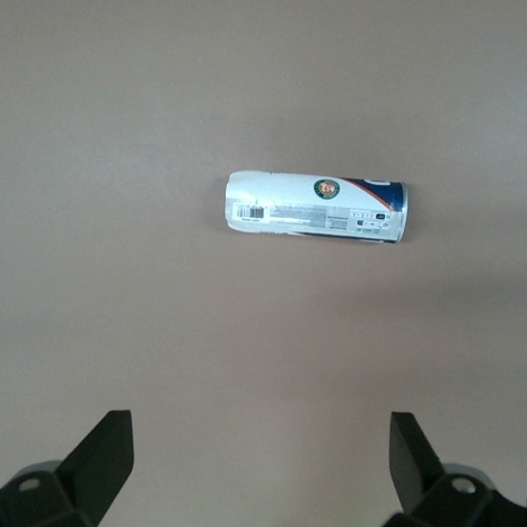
**Question:** How wide do my fingers need to spread to hold the can at (297, 204)? I need it in cm. Leave out the unit.
**Answer:** 6.8

**Question:** The can at (297, 204): how long? I need it in cm. Leave out the unit.
**Answer:** 20.8

